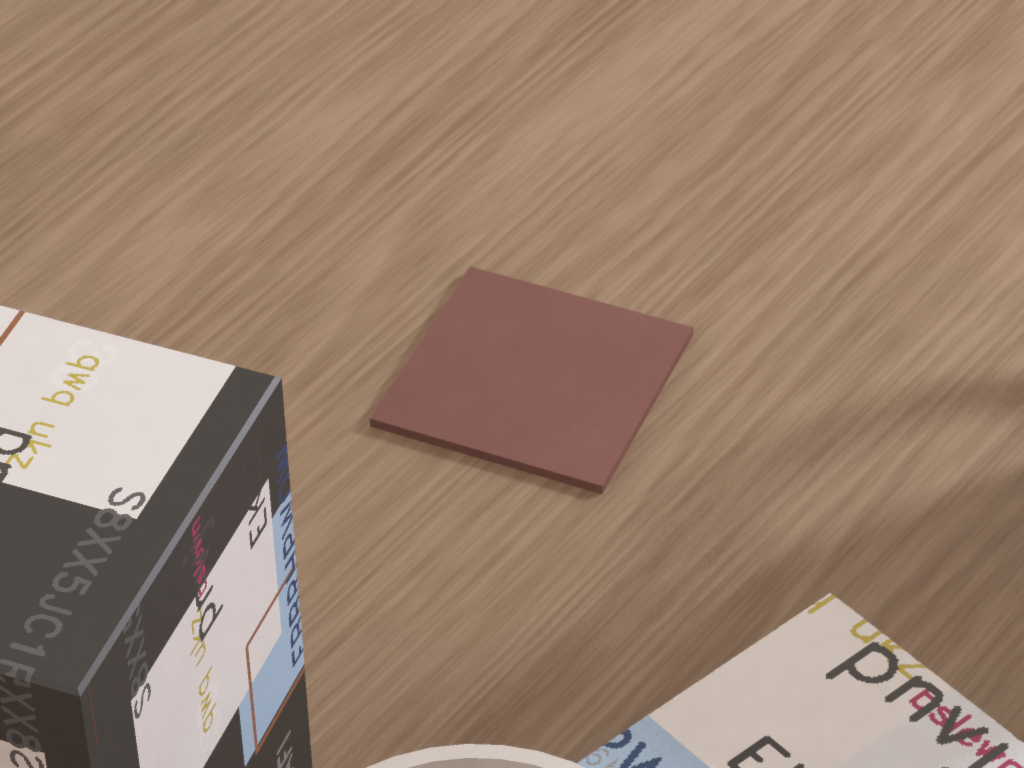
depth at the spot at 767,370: 75 centimeters
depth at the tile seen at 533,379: 74 centimeters
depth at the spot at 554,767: 54 centimeters
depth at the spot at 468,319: 76 centimeters
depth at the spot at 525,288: 77 centimeters
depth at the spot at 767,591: 70 centimeters
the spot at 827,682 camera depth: 64 centimeters
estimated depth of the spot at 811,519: 71 centimeters
